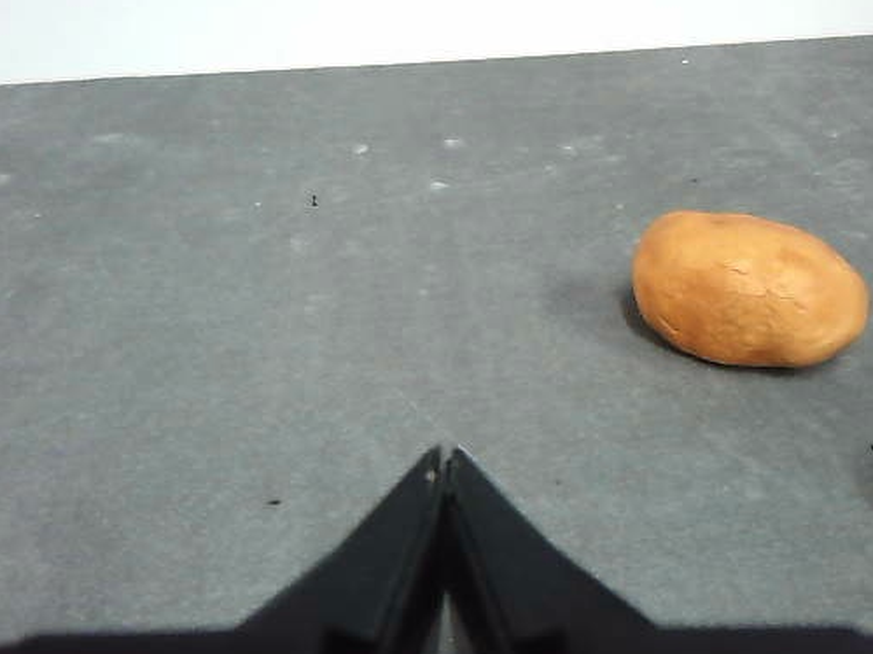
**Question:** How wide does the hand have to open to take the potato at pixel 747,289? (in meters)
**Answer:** around 0.062 m

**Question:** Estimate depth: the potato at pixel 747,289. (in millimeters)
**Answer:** around 305 mm

